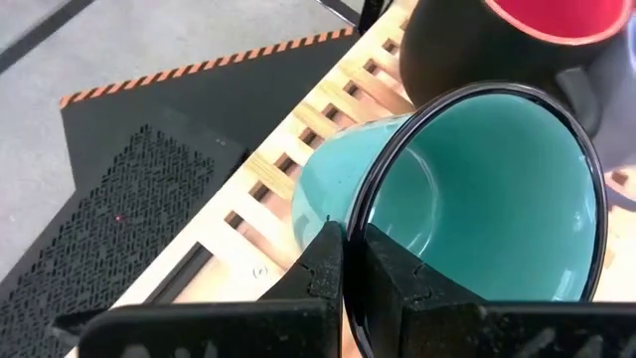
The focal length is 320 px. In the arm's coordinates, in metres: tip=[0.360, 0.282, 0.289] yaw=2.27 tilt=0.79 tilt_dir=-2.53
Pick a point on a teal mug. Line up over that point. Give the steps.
Teal mug: pixel (469, 174)
Spot straight below the gripper: (350, 238)
Gap right in the picture ≈ 0.057 m
Gap up in the picture ≈ 0.033 m
Picture right, in the arm's axes = (cos(yaw), sin(yaw)) = (cos(2.27), sin(2.27)) = (-0.644, 0.765)
Picture up, in the arm's axes = (-sin(yaw), cos(yaw)) = (-0.765, -0.644)
Move = gap right × picture right + gap up × picture up = 0.057 × (-0.644, 0.765) + 0.033 × (-0.765, -0.644) = (-0.062, 0.022) m
New position = tip + move = (0.360, 0.282) + (-0.062, 0.022) = (0.298, 0.304) m
Length of the move = √((-0.062)² + 0.022²) = 0.066 m
Lined up before moving (within 0.02 m)? 0.066 ≥ 0.02, so no
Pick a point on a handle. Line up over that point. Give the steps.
Handle: pixel (572, 80)
Spot straight below the gripper: (350, 238)
Gap right in the picture ≈ 0.111 m
Gap up in the picture ≈ 0.079 m
Picture right, in the arm's axes = (cos(yaw), sin(yaw)) = (cos(2.27), sin(2.27)) = (-0.644, 0.765)
Picture up, in the arm's axes = (-sin(yaw), cos(yaw)) = (-0.765, -0.644)
Move = gap right × picture right + gap up × picture up = 0.111 × (-0.644, 0.765) + 0.079 × (-0.765, -0.644) = (-0.132, 0.034) m
New position = tip + move = (0.360, 0.282) + (-0.132, 0.034) = (0.228, 0.316) m
Length of the move = √((-0.132)² + 0.034²) = 0.136 m
Lined up before moving (within 0.02 m)? 0.136 ≥ 0.02, so no
